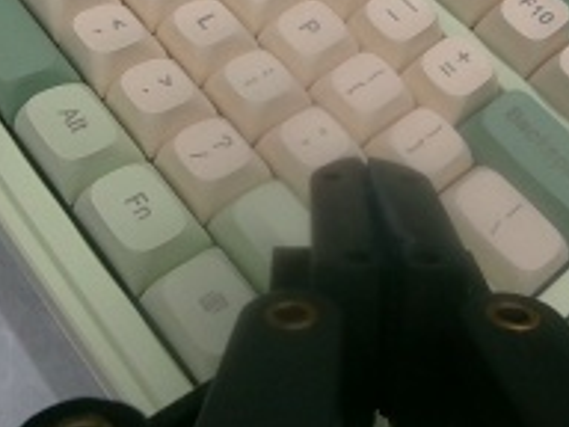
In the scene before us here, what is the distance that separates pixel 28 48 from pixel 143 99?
28 mm

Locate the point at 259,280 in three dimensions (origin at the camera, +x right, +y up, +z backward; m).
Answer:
(-0.004, -0.012, -0.119)

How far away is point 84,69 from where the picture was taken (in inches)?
5.49

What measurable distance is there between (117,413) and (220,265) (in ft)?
0.19

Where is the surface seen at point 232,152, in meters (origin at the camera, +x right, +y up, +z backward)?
(-0.010, 0.012, -0.129)

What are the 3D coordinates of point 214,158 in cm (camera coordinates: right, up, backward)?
(-1.4, 1.1, -12.7)

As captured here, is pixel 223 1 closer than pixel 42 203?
No

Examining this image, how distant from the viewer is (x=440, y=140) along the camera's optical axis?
13.5cm

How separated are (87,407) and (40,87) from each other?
0.293 ft

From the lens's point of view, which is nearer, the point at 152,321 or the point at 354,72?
the point at 152,321

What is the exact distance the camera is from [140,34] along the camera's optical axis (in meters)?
0.14

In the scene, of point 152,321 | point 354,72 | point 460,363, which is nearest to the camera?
point 460,363

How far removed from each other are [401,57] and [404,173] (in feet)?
0.18

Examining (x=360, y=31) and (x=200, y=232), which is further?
(x=360, y=31)

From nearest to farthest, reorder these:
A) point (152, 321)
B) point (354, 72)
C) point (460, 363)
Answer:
point (460, 363)
point (152, 321)
point (354, 72)

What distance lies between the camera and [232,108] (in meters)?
0.14

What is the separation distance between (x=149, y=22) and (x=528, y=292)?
101mm

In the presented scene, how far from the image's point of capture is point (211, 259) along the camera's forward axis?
118mm

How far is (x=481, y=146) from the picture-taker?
13.6 centimetres

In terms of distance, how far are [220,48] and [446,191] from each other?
0.189 feet

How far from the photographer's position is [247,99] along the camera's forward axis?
135 millimetres

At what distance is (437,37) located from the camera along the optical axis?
0.489 ft

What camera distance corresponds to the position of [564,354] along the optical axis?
0.07 meters
